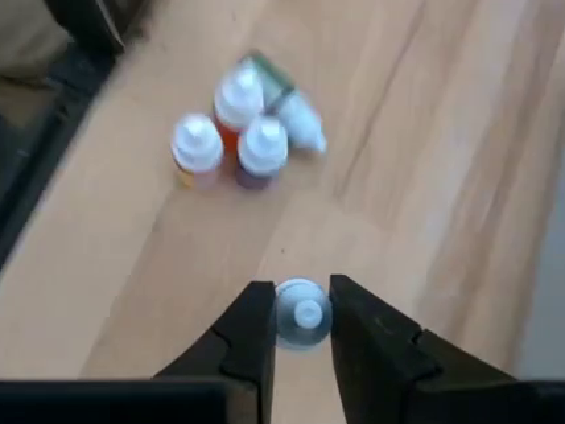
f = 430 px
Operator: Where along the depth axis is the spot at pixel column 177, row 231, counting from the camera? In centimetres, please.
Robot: The distance between the lens and the spot at pixel column 177, row 231 is 17.4 centimetres.
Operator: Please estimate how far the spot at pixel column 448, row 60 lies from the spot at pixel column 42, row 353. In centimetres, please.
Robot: Taking depth into account, the spot at pixel column 448, row 60 and the spot at pixel column 42, row 353 are 21.8 centimetres apart.
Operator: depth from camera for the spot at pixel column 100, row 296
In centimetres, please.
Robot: From where the picture was taken, the spot at pixel column 100, row 296 is about 16.5 centimetres away.
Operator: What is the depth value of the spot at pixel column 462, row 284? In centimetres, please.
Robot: The spot at pixel column 462, row 284 sits 19.1 centimetres from the camera.
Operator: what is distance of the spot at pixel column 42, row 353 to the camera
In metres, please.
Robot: From where the picture was taken, the spot at pixel column 42, row 353 is about 0.158 metres away.
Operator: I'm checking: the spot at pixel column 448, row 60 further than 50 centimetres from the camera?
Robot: nope
